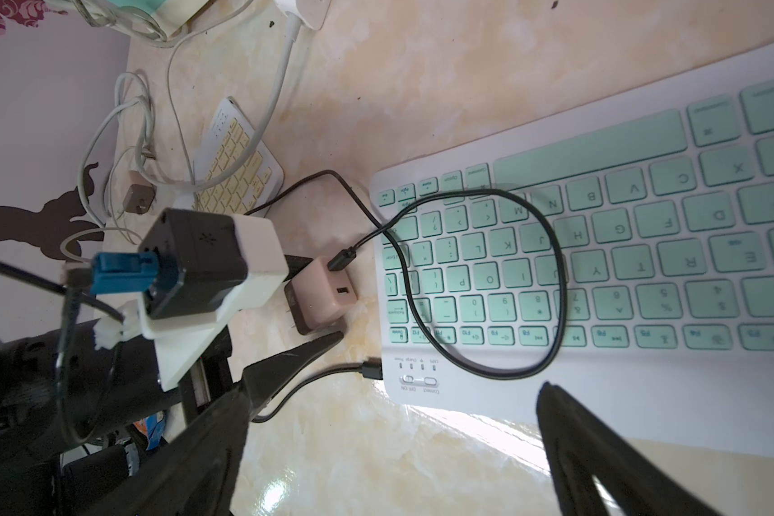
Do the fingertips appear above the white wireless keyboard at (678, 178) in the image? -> no
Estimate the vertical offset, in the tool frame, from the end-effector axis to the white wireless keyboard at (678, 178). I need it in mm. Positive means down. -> -47
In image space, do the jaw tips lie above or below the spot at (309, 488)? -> above
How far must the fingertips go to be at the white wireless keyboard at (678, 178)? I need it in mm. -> 160
